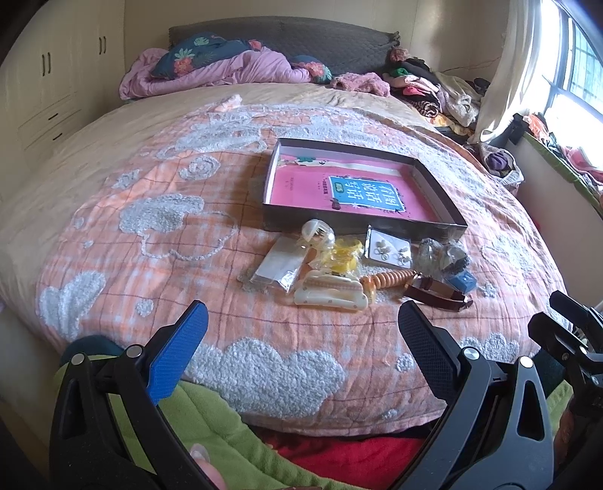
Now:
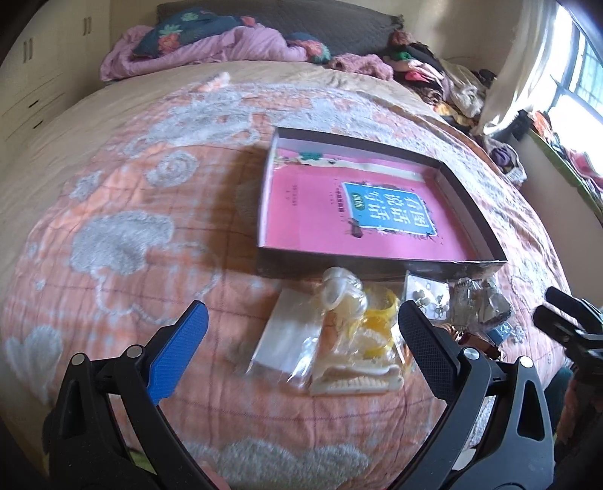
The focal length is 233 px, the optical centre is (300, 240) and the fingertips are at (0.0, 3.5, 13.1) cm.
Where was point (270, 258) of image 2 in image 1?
[271, 216]
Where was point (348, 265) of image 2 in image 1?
[324, 220]
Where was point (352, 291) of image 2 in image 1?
[323, 228]
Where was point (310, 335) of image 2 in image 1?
[296, 261]
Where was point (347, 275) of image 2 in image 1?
[322, 222]
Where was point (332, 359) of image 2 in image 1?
[309, 273]
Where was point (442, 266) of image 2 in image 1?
[402, 225]
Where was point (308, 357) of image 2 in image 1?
[293, 274]
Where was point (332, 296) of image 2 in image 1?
[308, 231]
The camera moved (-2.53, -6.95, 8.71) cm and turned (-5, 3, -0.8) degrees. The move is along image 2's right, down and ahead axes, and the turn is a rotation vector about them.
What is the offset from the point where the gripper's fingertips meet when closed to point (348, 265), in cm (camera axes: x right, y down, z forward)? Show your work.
Match in image 1: (324, 220)
Lens distortion: small
Corrected for the turn = (324, 220) rotated by (5, -3, 0.8) degrees = (312, 200)
Shift in y = 200 - 265 = -65 px
Pixels from centre = 200 - 240 = -40 px
Depth = (focal length * move down - pixels from centre * move ahead) / shift = (233 * (-6.95) - (-40) * 8.71) / (-65) = (-1619.35 - (-348.4)) / (-65) = -1270.95 / (-65) = 19.6 cm
Right of the camera = (x - centre x) * depth / focal length = (348 - 300) * 19.6 / 233 = 4.0 cm
Down from the camera = (y - centre y) * depth / focal length = (265 - 240) * 19.6 / 233 = 2.1 cm
Offset = (right, down, depth) - fingertips = (4.0, 2.1, 19.6) - (0.0, 3.5, 13.1) = (4.0, -1.4, 6.5) cm
If I closed now, would that point be between the fingertips? no
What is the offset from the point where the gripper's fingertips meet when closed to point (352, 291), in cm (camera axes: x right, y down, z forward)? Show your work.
Match in image 1: (323, 228)
Lens distortion: small
Corrected for the turn = (323, 228) rotated by (5, -3, 0.8) degrees = (311, 208)
Shift in y = 208 - 291 = -83 px
Pixels from centre = 208 - 240 = -32 px
Depth = (focal length * move down - pixels from centre * move ahead) / shift = (233 * (-6.95) - (-32) * 8.71) / (-83) = (-1619.35 - (-278.72)) / (-83) = -1340.63 / (-83) = 16.2 cm
Right of the camera = (x - centre x) * depth / focal length = (352 - 300) * 16.2 / 233 = 3.6 cm
Down from the camera = (y - centre y) * depth / focal length = (291 - 240) * 16.2 / 233 = 3.5 cm
Offset = (right, down, depth) - fingertips = (3.6, 3.5, 16.2) - (0.0, 3.5, 13.1) = (3.6, 0.0, 3.1) cm
If I closed now, would that point be between the fingertips? no
